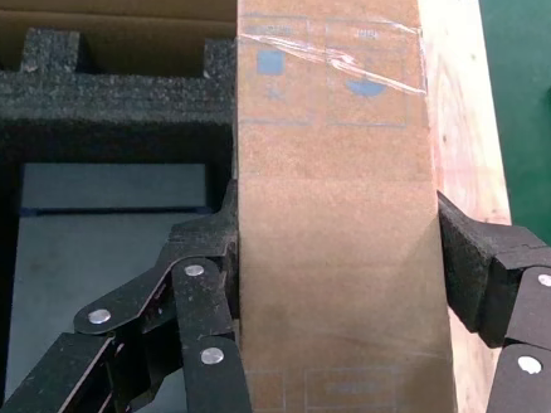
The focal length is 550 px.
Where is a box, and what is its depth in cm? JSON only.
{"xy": [345, 334], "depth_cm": 13.2}
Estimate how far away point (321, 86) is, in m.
0.14
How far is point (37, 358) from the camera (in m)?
0.44
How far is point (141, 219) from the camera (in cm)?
48.1
